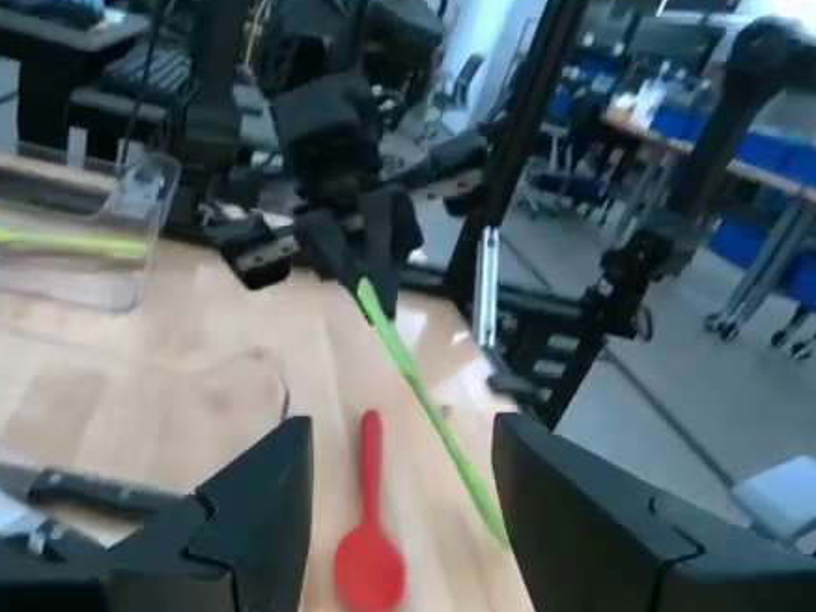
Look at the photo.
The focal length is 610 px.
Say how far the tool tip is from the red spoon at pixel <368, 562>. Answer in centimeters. 25.3 centimeters
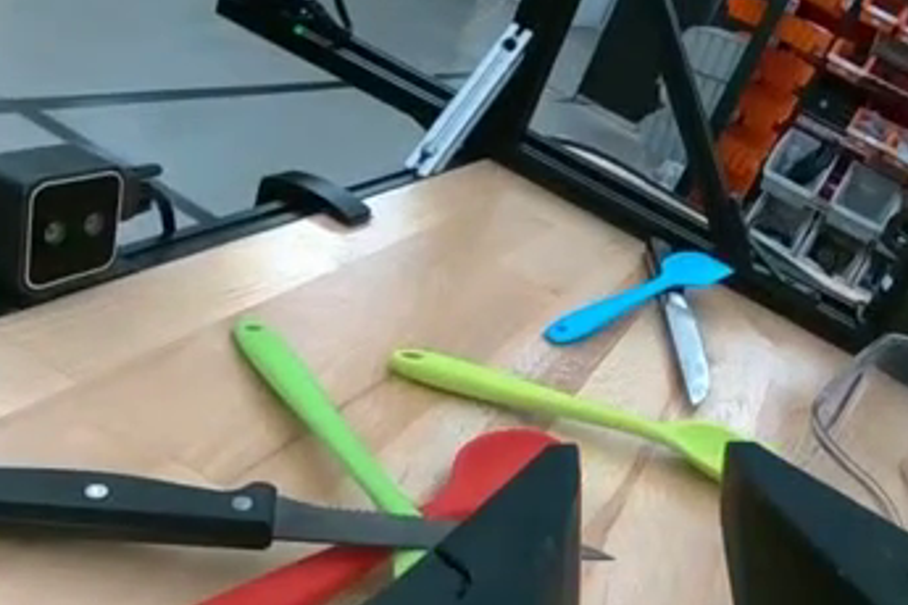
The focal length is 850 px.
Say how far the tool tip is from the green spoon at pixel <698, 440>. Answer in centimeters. 31.4 centimeters
